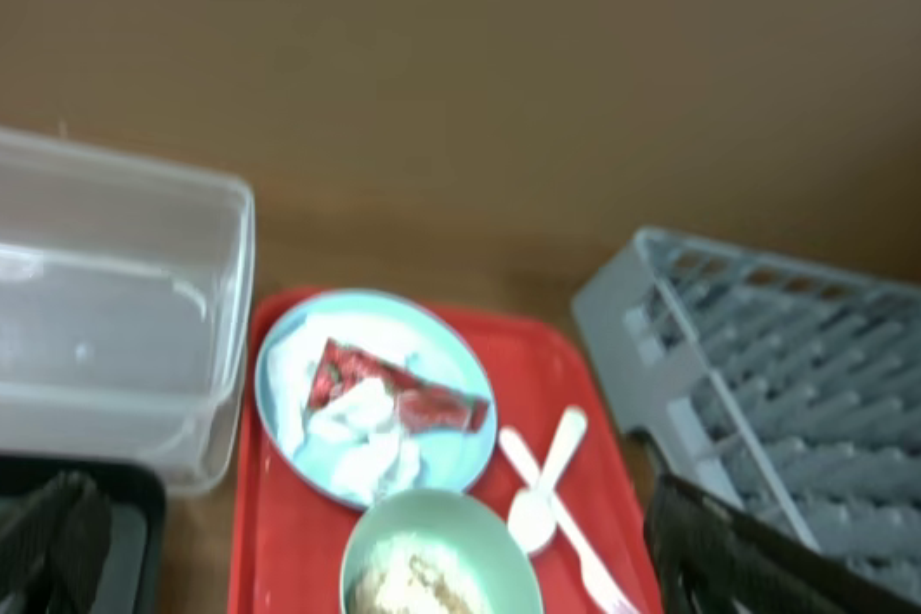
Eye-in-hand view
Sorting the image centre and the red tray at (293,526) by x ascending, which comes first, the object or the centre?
the object
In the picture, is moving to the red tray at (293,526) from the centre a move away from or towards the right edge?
away from
